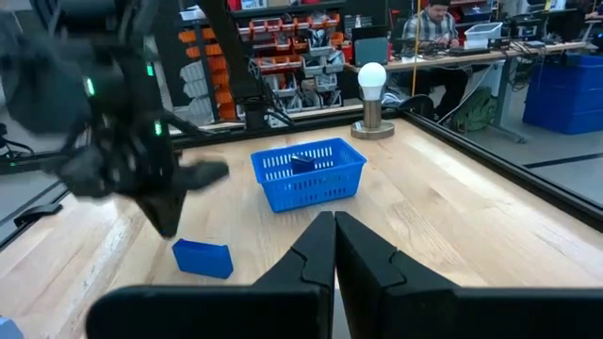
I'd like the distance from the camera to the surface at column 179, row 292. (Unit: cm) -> Looking through the camera, the surface at column 179, row 292 is about 3 cm away.
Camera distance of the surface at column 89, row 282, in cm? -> The surface at column 89, row 282 appears at a camera distance of 34 cm.
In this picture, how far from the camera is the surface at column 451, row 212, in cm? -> The surface at column 451, row 212 appears at a camera distance of 39 cm.
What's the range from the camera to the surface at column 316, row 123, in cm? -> The surface at column 316, row 123 lies at roughly 75 cm from the camera.
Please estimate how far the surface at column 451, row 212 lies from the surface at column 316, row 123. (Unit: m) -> The distance from the surface at column 451, row 212 to the surface at column 316, row 123 is 0.43 m.
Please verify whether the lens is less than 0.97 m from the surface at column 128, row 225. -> yes
